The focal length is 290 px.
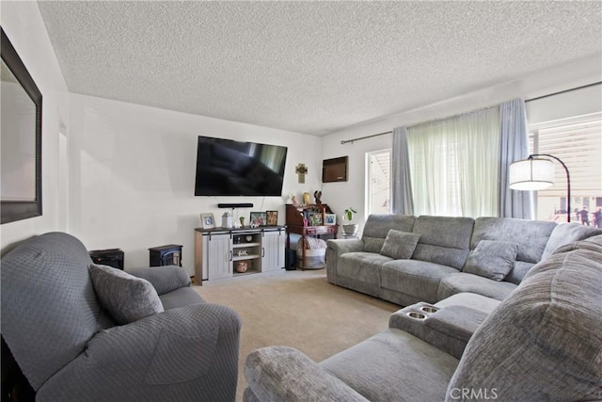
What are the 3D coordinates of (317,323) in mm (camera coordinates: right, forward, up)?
(154, 2742, -1144)

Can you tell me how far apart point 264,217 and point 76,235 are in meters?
2.56

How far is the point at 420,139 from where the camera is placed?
158 inches

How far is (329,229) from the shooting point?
5180mm

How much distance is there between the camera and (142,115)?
401cm

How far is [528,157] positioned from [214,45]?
3158 millimetres

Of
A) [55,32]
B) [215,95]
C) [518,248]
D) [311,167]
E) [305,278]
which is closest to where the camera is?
[55,32]

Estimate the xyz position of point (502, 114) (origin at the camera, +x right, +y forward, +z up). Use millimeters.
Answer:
(2200, 3195, 944)

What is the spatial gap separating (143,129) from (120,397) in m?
3.65

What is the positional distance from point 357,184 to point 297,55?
2878 millimetres

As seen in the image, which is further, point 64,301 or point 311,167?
point 311,167

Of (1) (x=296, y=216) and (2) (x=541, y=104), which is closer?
(2) (x=541, y=104)

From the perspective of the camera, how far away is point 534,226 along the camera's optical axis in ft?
9.11

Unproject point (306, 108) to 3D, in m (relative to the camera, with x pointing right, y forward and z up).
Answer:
(0.07, 4.07, 1.28)

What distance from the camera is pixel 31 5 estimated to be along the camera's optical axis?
1.76m

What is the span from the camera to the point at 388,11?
1.97 m

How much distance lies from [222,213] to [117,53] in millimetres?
2604

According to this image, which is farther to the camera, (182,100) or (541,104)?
(182,100)

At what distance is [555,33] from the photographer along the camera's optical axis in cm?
224

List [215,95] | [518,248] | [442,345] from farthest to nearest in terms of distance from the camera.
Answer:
[215,95] → [518,248] → [442,345]

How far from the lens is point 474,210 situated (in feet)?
11.4

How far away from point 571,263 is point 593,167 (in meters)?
2.71

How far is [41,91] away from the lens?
1970 mm
